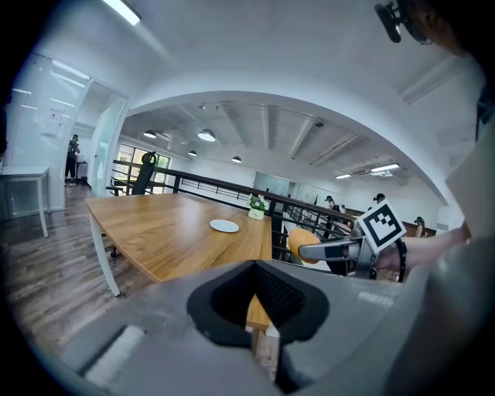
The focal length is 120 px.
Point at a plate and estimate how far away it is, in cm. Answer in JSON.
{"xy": [224, 226], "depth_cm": 59.7}
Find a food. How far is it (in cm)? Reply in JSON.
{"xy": [300, 242], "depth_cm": 22.1}
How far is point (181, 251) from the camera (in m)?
0.32
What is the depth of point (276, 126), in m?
3.67
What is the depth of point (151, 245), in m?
0.29
